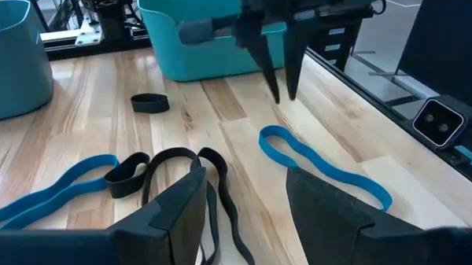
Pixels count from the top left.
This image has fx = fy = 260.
If the next step is grabbing the blue strip at (349, 178), which way, right or left in the camera image, should the gripper head?
right
Seen from the wrist camera, if the blue strip at (349, 178) were carried over to a box held by the gripper, which way would the blue strip at (349, 178) move, left or right?
left
